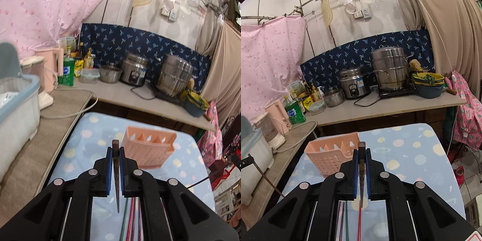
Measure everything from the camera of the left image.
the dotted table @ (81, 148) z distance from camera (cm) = 41
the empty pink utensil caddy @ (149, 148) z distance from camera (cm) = 32
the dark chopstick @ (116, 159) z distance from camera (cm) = 12
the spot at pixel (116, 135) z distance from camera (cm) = 51
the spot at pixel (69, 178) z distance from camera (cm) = 30
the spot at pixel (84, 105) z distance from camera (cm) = 52
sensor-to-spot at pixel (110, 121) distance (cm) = 57
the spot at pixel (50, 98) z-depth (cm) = 45
